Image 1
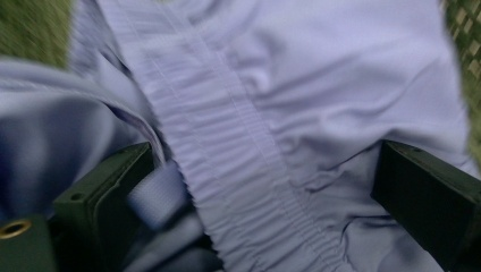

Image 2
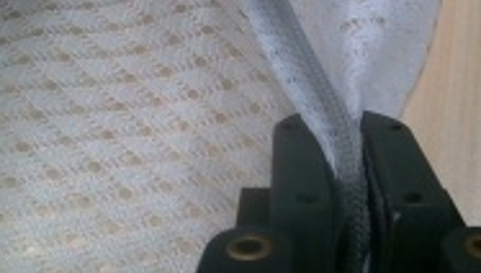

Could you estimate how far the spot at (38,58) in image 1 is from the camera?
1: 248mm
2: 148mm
2

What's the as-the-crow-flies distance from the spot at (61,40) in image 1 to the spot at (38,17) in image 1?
20mm.

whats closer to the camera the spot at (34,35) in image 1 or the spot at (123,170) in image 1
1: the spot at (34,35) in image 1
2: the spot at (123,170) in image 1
2

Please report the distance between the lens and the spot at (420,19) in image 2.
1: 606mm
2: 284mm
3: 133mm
3

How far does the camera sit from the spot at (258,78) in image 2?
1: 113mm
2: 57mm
1

